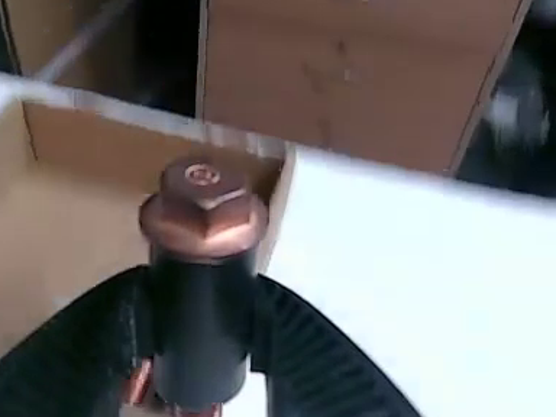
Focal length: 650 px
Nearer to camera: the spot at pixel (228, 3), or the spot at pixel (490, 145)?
the spot at pixel (228, 3)
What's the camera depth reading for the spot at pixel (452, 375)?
305 mm
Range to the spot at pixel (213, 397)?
139 mm
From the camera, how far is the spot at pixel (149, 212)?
122 mm
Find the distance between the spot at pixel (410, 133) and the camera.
1279 mm
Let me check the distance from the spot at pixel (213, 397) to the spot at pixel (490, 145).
1649 mm
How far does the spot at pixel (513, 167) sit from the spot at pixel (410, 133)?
474 mm
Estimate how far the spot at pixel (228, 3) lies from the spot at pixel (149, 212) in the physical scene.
1095 mm
